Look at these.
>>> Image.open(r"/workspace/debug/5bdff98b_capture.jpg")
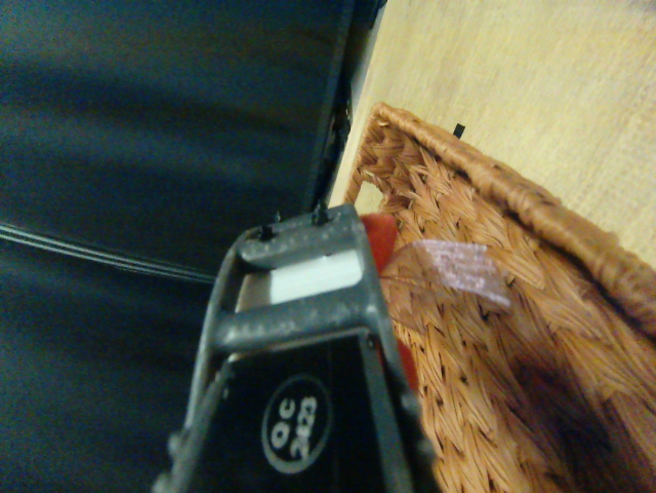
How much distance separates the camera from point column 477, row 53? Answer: The estimated depth of point column 477, row 53 from the camera is 23.2 cm.
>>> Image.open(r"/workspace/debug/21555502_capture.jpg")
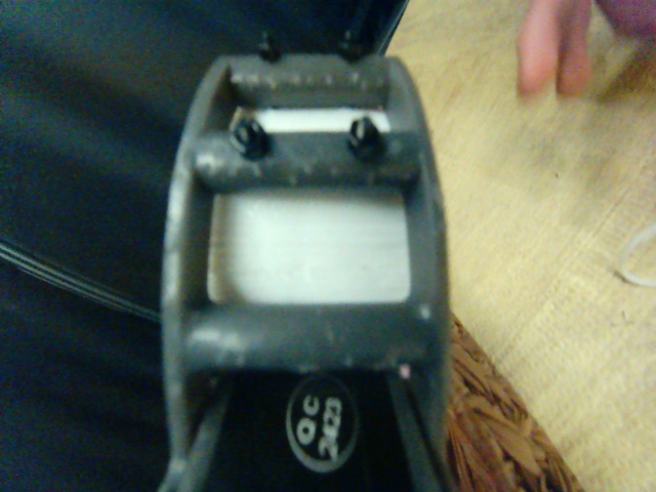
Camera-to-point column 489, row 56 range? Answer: In this image, the depth of point column 489, row 56 is roughly 27.2 cm.
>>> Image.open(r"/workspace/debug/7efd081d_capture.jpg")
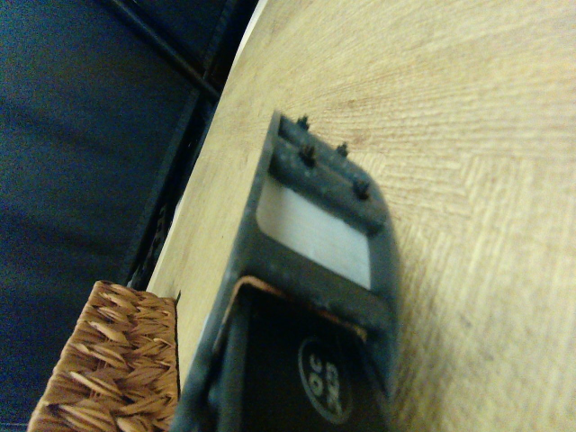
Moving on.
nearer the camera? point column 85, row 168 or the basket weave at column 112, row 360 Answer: Between point column 85, row 168 and the basket weave at column 112, row 360, the one more in the foreground is the basket weave at column 112, row 360.
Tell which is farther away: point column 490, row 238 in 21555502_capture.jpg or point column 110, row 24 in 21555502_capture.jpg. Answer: Comparing point column 490, row 238 in 21555502_capture.jpg with point column 110, row 24 in 21555502_capture.jpg, the object at greater depth is point column 110, row 24 in 21555502_capture.jpg.
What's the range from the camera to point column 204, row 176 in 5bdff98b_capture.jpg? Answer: The distance from the camera to point column 204, row 176 in 5bdff98b_capture.jpg is 62.4 cm.
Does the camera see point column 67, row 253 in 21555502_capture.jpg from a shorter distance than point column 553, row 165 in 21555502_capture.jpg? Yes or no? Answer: no
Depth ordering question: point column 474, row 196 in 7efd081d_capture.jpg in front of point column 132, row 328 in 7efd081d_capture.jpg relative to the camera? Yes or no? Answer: yes
